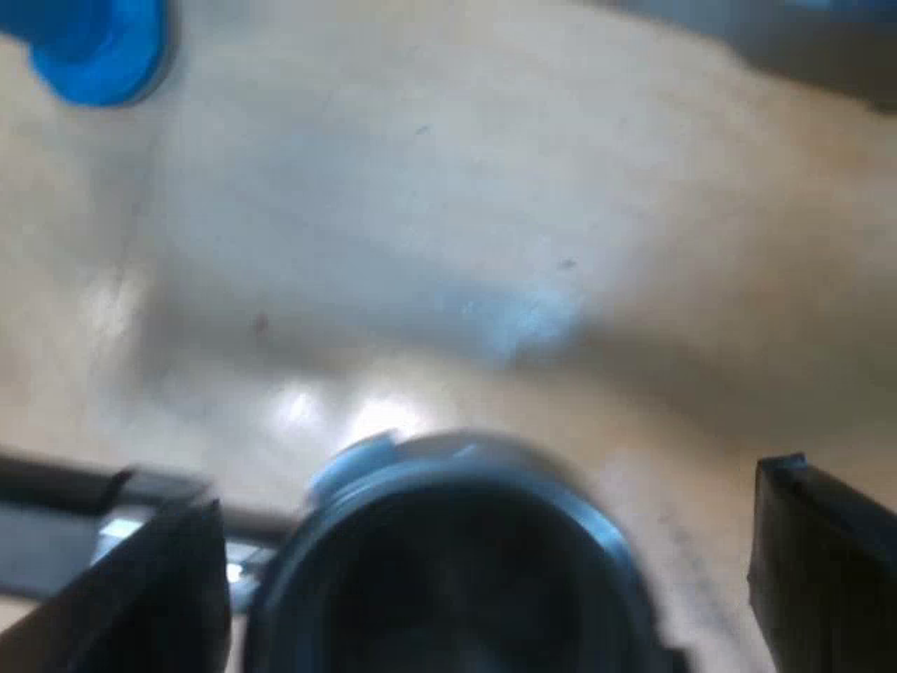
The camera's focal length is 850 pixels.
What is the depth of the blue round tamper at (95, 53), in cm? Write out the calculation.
Actual size ≈ 4.3 cm
Endpoints: (30, 53), (166, 53)
Apparent size = 166 - 30 = 136 px
Distance from the camera = focal length * actual size / apparent size = 850 * 4.3 / 136 = 26.9 cm
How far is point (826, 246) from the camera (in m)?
0.240
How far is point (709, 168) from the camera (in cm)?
24.5
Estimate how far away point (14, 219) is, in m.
0.299
